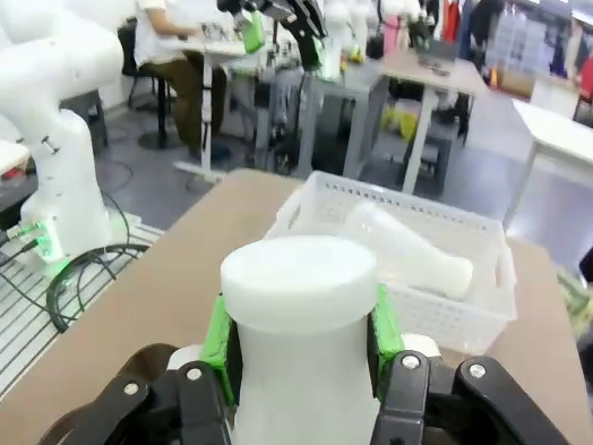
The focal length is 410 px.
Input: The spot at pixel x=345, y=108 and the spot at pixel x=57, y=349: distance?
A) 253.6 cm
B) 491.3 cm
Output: A) 253.6 cm
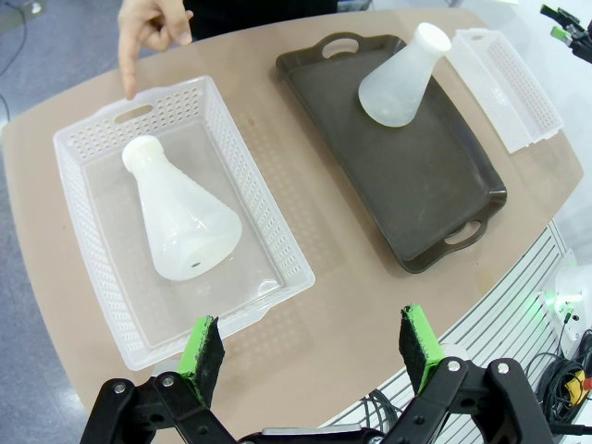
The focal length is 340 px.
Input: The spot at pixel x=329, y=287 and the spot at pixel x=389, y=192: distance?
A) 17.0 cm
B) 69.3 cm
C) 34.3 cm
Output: A) 17.0 cm
